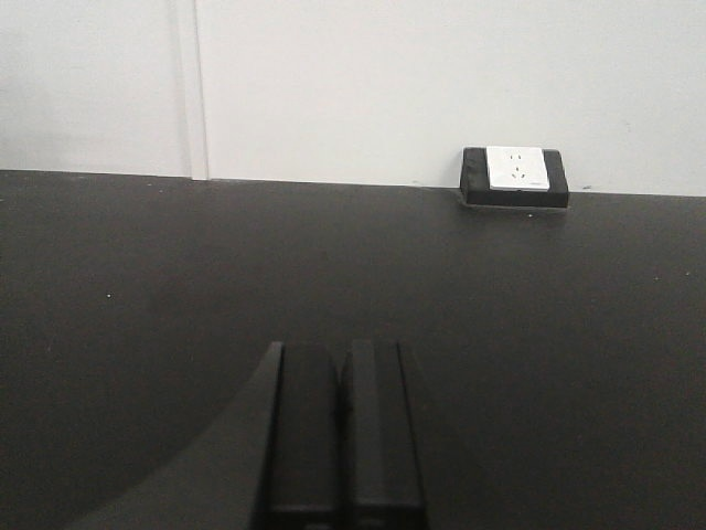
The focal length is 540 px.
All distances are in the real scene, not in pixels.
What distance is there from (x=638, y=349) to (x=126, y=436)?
401 mm

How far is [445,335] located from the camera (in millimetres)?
470

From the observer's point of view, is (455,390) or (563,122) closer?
(455,390)

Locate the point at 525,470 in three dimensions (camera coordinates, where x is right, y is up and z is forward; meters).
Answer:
(0.111, -0.139, 0.330)

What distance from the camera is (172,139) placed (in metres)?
0.865

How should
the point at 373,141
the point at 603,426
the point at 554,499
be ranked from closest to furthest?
the point at 554,499, the point at 603,426, the point at 373,141

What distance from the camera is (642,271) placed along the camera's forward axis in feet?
1.974

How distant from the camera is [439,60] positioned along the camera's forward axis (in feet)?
2.622

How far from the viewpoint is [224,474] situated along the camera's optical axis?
7.4 cm

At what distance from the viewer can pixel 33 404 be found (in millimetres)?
372

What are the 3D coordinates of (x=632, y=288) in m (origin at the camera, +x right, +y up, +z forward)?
(0.300, -0.049, 0.563)

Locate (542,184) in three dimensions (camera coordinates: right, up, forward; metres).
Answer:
(0.289, 0.080, 0.784)

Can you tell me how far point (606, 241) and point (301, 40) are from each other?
1.638 ft

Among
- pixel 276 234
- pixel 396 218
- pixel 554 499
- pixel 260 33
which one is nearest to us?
pixel 554 499

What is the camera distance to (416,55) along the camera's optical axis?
798 mm

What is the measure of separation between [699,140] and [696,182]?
0.067 meters

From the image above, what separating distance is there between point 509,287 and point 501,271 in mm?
40

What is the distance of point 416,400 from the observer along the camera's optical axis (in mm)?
96

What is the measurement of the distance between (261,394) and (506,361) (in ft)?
1.230

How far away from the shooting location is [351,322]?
1.586ft

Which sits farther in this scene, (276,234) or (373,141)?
(373,141)

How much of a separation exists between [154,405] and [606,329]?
38.0 centimetres

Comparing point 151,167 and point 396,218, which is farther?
point 151,167
